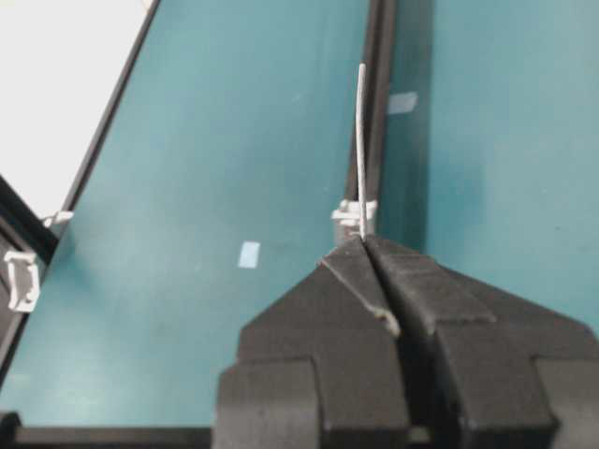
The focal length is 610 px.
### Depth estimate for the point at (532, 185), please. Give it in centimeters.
Roughly 37 cm.

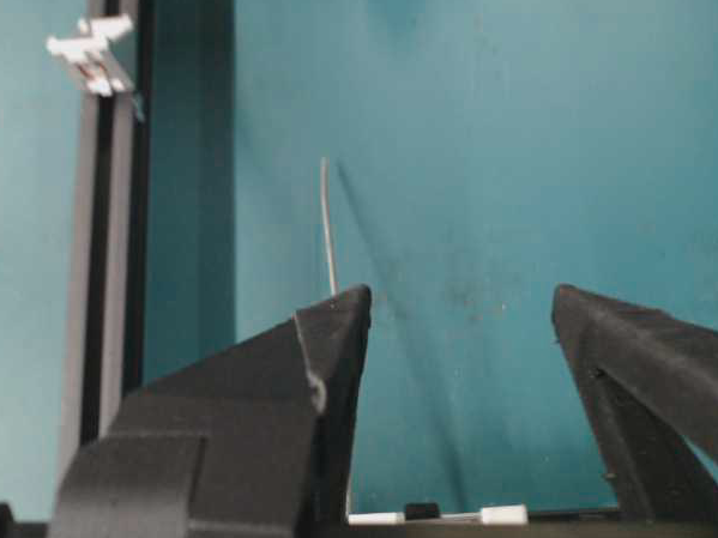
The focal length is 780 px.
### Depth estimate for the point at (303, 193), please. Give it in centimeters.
Roughly 30 cm.

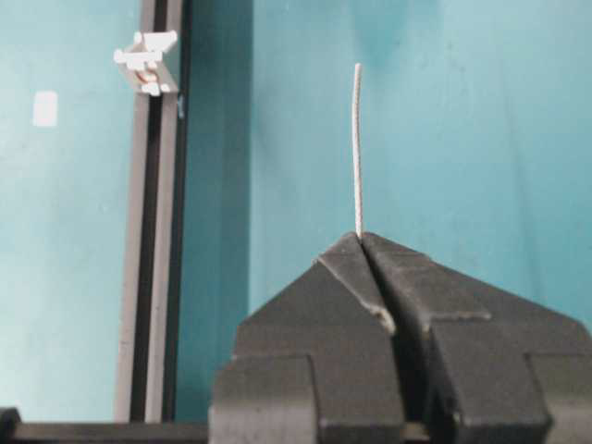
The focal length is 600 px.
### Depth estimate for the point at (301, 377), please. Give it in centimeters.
Roughly 7 cm.

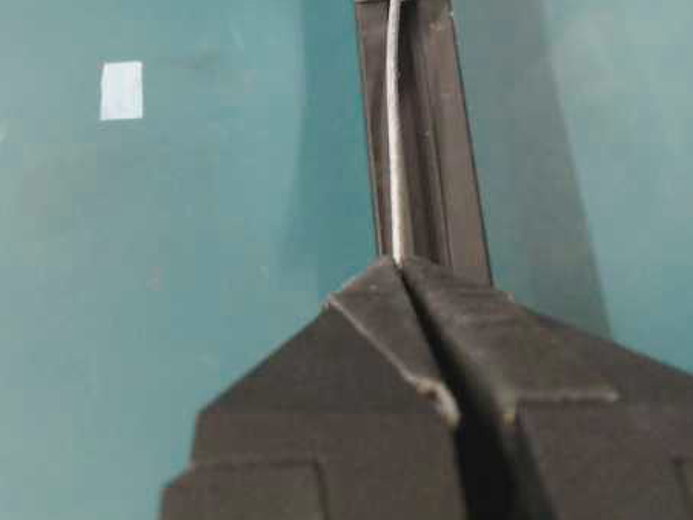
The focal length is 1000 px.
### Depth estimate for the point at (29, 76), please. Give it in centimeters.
Roughly 25 cm.

